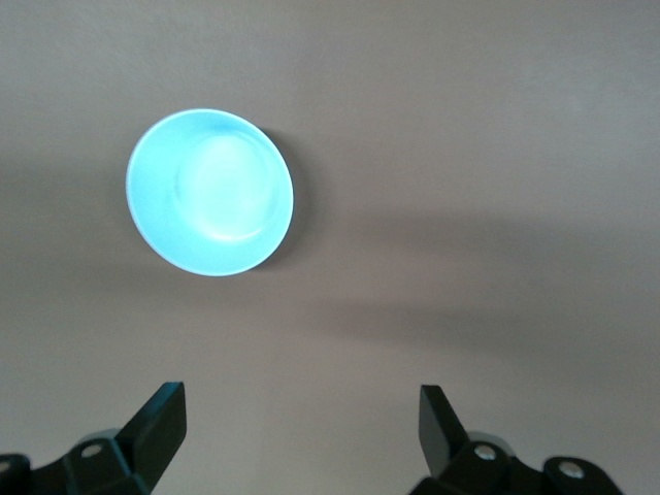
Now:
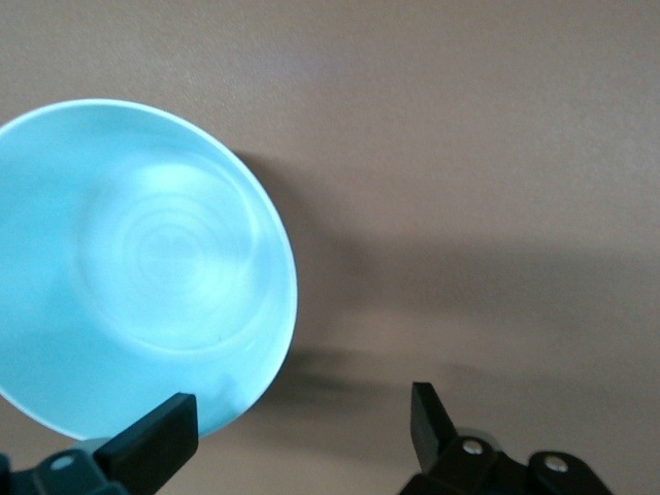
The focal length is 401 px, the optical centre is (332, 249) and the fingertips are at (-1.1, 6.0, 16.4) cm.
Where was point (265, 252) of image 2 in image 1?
[276, 189]
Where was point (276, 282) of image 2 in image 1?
[281, 204]
